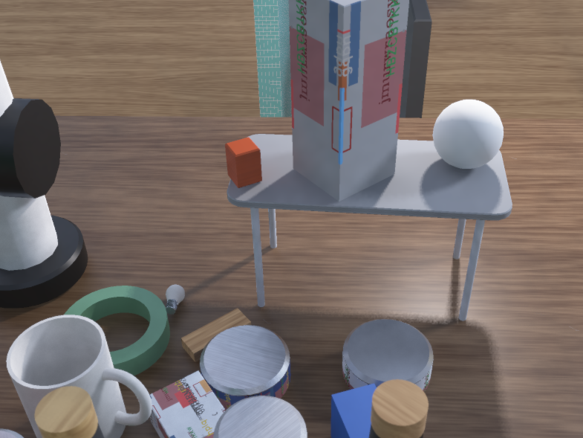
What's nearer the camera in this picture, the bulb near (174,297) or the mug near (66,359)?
mug
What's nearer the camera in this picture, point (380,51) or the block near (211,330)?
point (380,51)
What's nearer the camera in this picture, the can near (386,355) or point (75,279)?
can near (386,355)
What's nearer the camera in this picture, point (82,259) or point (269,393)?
point (269,393)
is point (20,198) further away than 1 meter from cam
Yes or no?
no
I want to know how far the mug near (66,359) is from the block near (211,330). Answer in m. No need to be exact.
0.14
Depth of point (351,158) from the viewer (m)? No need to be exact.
0.63
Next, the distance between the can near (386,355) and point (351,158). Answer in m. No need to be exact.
0.19
